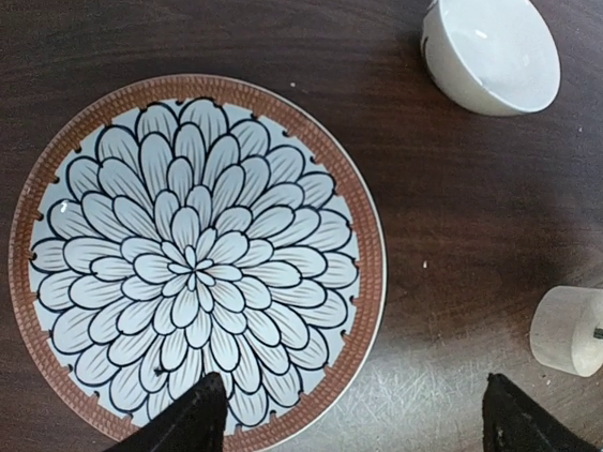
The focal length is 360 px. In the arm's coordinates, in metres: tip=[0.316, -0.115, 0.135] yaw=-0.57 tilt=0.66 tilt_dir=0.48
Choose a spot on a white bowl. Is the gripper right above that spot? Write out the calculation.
White bowl: pixel (488, 51)
Going straight down, the gripper lands at: (285, 326)
Offset right in the image ≈ 0.157 m
Offset up in the image ≈ 0.207 m
Image right, in the arm's axes = (cos(yaw), sin(yaw)) = (cos(-0.57), sin(-0.57)) = (0.842, -0.540)
Image up, in the arm's axes = (-sin(yaw), cos(yaw)) = (0.540, 0.842)
Move = offset right × image right + offset up × image up = 0.157 × (0.842, -0.540) + 0.207 × (0.540, 0.842) = (0.244, 0.090) m
Goal = tip + move = (0.316, -0.115) + (0.244, 0.090) = (0.560, -0.025) m
Distance to move = √(0.244² + 0.090²) = 0.260 m
Lined up (within 0.02 m)? 0.260 ≥ 0.02, so no
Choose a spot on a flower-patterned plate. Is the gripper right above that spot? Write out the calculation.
Flower-patterned plate: pixel (196, 228)
Going straight down, the gripper lands at: (285, 326)
Offset right in the image ≈ -0.051 m
Offset up in the image ≈ 0.055 m
Image right, in the arm's axes = (cos(yaw), sin(yaw)) = (cos(-0.57), sin(-0.57)) = (0.842, -0.540)
Image up, in the arm's axes = (-sin(yaw), cos(yaw)) = (0.540, 0.842)
Move = offset right × image right + offset up × image up = -0.051 × (0.842, -0.540) + 0.055 × (0.540, 0.842) = (-0.013, 0.074) m
Goal = tip + move = (0.316, -0.115) + (-0.013, 0.074) = (0.303, -0.041) m
Distance to move = √((-0.013)² + 0.074²) = 0.075 m
Lined up (within 0.02 m)? 0.075 ≥ 0.02, so no
